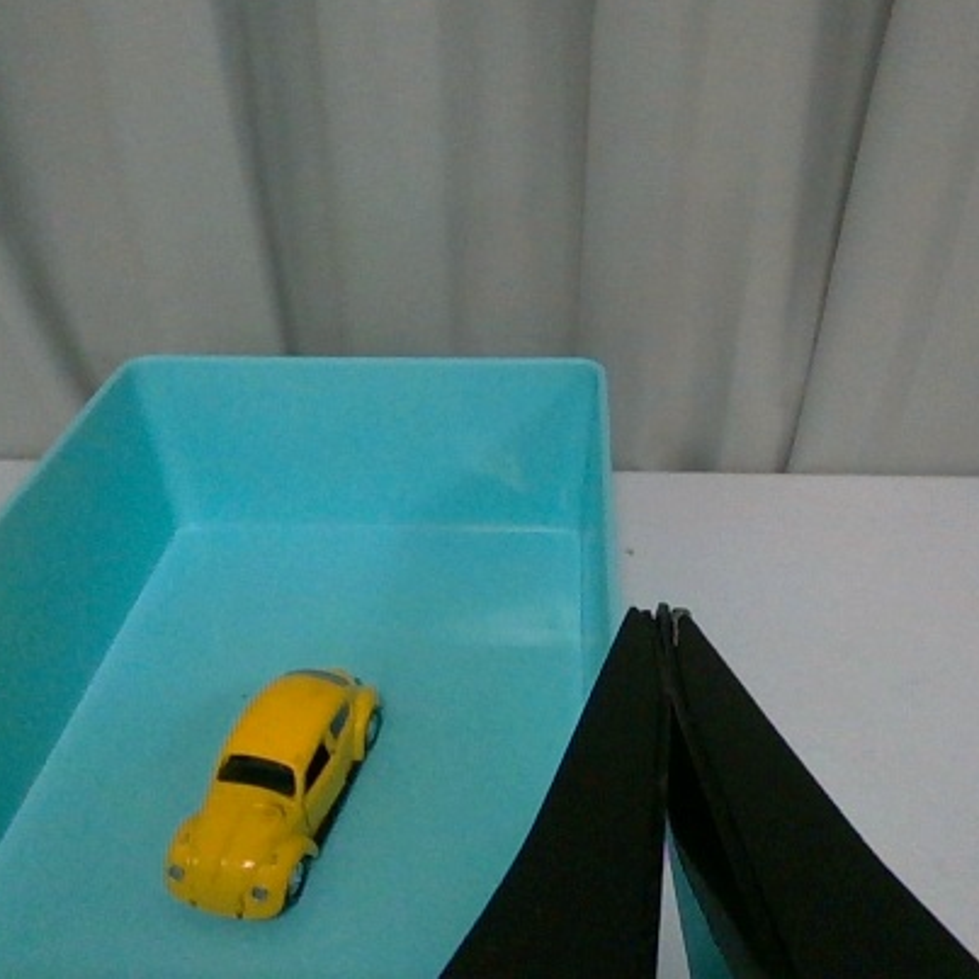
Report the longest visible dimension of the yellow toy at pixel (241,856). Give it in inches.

Roughly 3.6 inches at its longest.

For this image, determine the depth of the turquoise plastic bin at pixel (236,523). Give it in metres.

Approximately 0.526 metres.

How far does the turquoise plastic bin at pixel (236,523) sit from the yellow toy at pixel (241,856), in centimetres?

roughly 23.5 centimetres

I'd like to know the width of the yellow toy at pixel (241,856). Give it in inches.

That'd be about 1.7 inches.

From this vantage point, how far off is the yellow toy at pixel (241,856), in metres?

0.318 metres or so.

